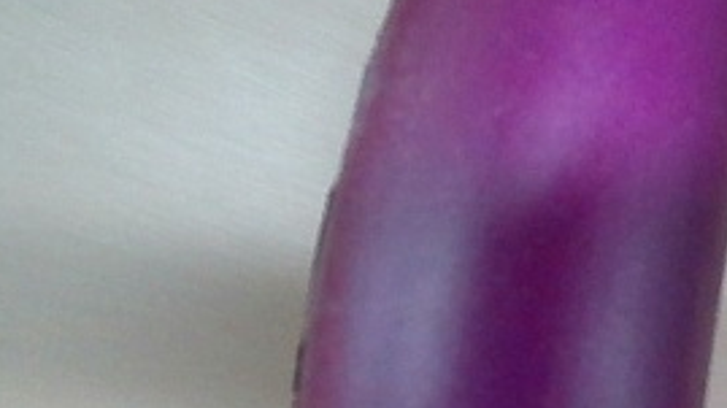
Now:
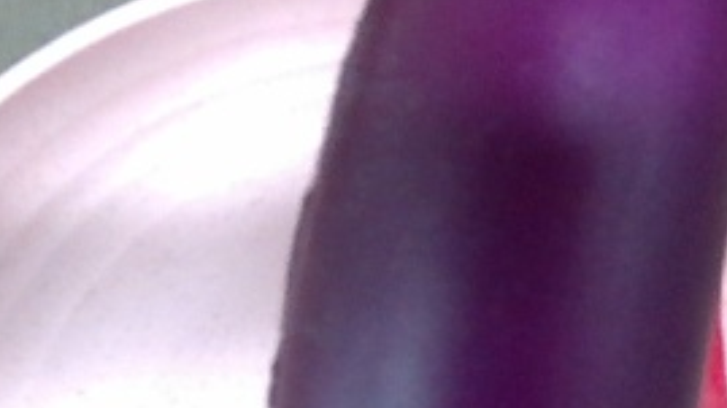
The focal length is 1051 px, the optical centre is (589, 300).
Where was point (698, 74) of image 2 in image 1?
moved
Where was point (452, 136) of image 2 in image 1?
moved
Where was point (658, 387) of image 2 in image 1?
on the gripper
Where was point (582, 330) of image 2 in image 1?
moved
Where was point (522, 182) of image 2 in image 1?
moved
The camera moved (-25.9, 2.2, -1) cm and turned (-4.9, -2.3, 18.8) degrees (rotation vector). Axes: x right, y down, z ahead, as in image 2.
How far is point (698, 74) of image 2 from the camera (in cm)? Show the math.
Match in image 1: it moved, so can't triangulate
Depth ≈ 7.3 cm
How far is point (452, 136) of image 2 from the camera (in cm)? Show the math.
Match in image 1: it moved, so can't triangulate
Depth ≈ 7.0 cm
